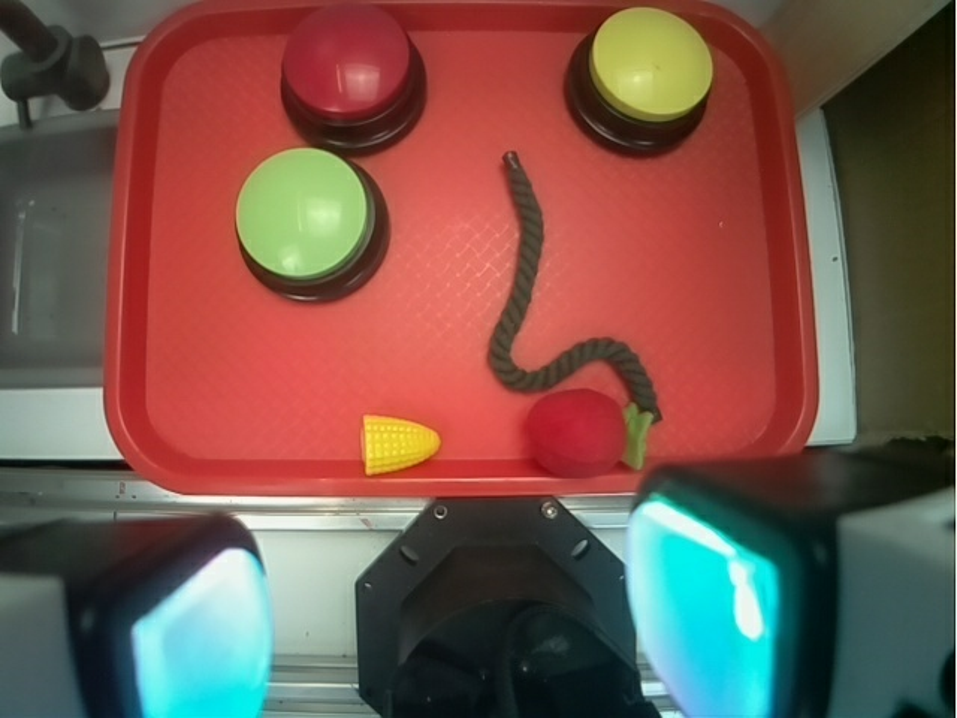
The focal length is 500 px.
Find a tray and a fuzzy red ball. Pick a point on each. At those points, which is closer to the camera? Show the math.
Tray: pixel (719, 298), depth: about 29.1 cm
Fuzzy red ball: pixel (576, 433), depth: about 24.7 cm
Compare the depths: 24.7 < 29.1
Closer to the camera: fuzzy red ball
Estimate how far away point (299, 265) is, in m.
0.258
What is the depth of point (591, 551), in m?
0.262
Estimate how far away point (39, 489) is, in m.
0.282
